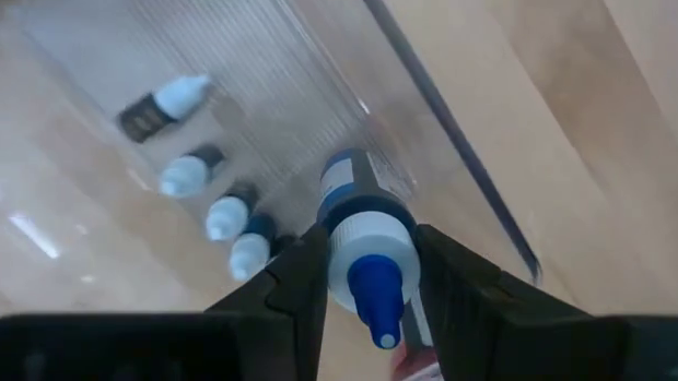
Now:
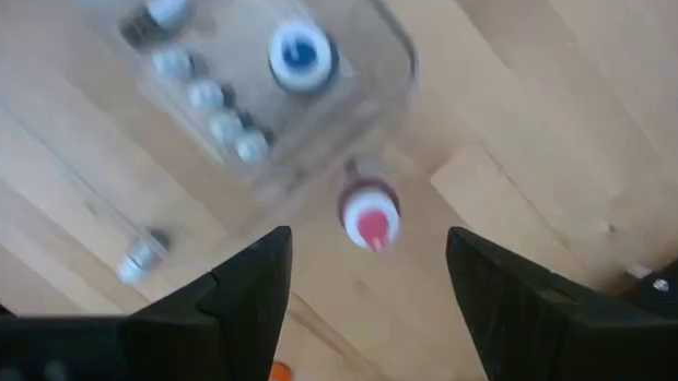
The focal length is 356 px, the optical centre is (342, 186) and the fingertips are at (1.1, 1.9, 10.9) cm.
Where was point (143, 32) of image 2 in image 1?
[153, 128]
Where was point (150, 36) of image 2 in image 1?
[158, 132]
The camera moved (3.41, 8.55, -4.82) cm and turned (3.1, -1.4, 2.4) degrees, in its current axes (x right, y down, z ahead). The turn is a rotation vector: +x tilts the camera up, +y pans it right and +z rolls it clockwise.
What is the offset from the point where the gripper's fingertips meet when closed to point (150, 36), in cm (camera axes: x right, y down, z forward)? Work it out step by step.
In image 1: (158, 132)
Lens distortion: small
Without the rotation = (158, 132) rotated by (-3.1, 1.4, -2.4) degrees = (168, 160)
Disparity in y = 160 - 36 = 124 px
Pixels from centre = 160 - 186 = -26 px
Depth = (focal length * move down - pixels from centre * move ahead) / disparity = (356 * 8.55 - (-26) * (-4.82)) / 124 = (3043.8 - 125.32) / 124 = 2918.48 / 124 = 23.5 cm
Right of the camera ~ -12.8 cm
Down from the camera ~ -10.0 cm
Offset = (right, down, depth) - fingertips = (-12.8, -10.0, 23.5) - (1.1, 1.9, 10.9) = (-13.9, -11.9, 12.6) cm
Between the fingers? no
